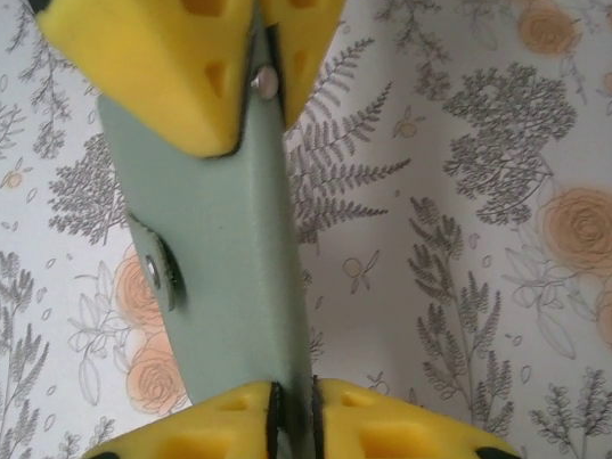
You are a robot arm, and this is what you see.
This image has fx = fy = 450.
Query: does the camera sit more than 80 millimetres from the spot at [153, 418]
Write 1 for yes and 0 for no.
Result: 1
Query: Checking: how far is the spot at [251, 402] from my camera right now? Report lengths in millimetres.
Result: Around 79 millimetres
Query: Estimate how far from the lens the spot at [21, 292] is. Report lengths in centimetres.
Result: Around 20.9 centimetres
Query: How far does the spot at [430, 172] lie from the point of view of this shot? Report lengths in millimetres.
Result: Around 211 millimetres
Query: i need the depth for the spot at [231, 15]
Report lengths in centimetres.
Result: Around 7.0 centimetres
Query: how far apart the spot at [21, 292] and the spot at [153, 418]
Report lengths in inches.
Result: Around 3.6 inches
